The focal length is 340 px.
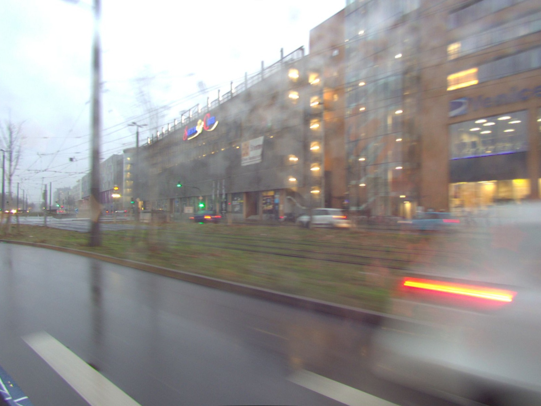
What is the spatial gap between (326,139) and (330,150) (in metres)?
1.78

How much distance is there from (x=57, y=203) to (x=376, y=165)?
59852 millimetres

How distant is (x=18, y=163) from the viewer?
57.8 feet

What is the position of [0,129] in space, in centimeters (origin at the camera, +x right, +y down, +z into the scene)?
(-1366, -361, 1669)

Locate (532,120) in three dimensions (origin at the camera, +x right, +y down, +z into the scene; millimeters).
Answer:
(23016, -7010, 30303)

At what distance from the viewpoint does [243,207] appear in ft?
196

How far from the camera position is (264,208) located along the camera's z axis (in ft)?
178

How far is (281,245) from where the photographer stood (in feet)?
49.4

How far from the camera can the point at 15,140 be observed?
17222 mm

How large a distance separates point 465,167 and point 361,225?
1868 centimetres

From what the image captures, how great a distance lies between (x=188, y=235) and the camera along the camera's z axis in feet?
67.3

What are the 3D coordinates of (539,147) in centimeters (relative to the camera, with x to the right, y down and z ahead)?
(2339, -468, 3001)

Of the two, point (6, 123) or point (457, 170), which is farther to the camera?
point (457, 170)

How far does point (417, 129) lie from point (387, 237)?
25300mm

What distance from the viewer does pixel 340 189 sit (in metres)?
48.0

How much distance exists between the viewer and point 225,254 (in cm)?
1094

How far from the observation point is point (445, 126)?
3613cm

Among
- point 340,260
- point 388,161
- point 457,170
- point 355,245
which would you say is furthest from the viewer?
point 388,161

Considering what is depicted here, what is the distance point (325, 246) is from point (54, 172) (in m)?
34.5

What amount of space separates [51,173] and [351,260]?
123 ft

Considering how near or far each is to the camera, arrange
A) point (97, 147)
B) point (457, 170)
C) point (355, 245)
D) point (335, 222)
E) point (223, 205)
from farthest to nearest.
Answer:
point (223, 205)
point (457, 170)
point (335, 222)
point (355, 245)
point (97, 147)

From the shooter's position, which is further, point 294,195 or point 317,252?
point 294,195

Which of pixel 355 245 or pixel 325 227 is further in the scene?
pixel 325 227
